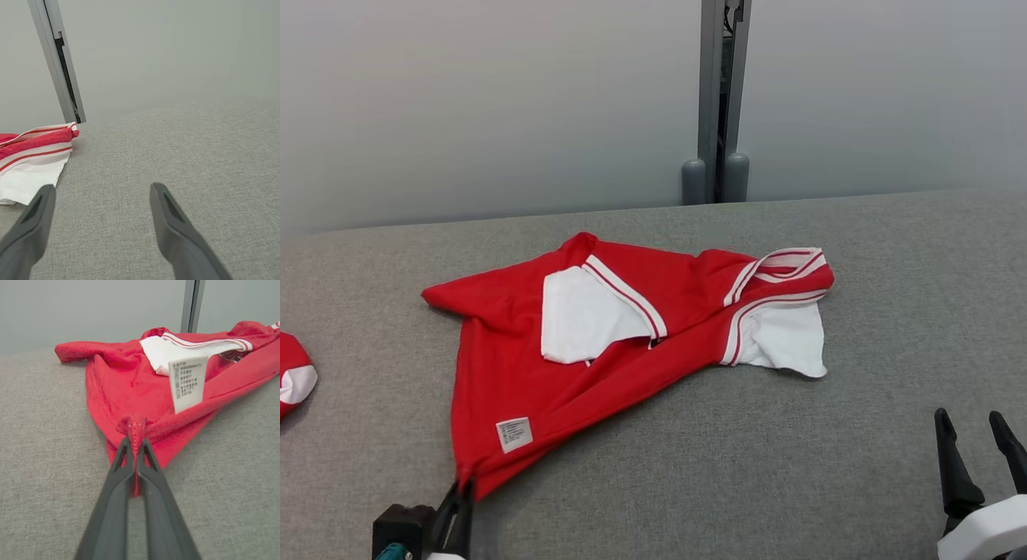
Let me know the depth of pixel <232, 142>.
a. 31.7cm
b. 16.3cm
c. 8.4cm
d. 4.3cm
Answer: a.
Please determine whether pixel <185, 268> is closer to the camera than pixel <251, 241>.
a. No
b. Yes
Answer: b.
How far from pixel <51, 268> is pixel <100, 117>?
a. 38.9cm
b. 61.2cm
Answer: b.
